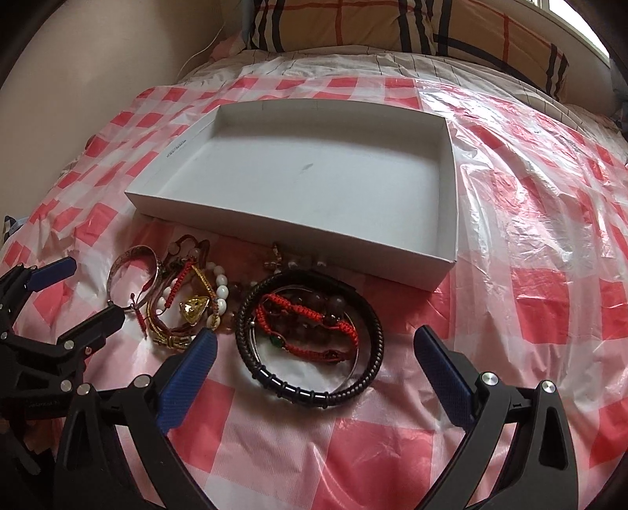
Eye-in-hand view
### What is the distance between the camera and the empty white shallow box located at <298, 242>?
From the lens, the empty white shallow box located at <298, 242> is about 142 mm away.

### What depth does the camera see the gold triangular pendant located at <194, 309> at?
Looking through the camera, the gold triangular pendant located at <194, 309> is about 136 mm away.

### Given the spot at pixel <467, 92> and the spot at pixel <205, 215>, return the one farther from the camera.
Of the spot at pixel <467, 92> and the spot at pixel <205, 215>, the camera is farther from the spot at pixel <467, 92>.

